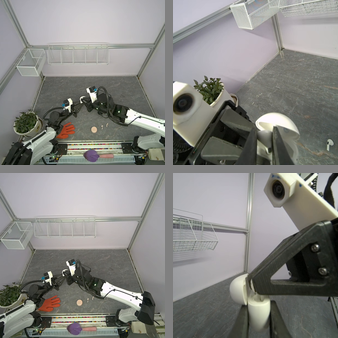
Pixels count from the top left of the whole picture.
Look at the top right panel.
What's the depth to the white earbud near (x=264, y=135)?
3.8 inches
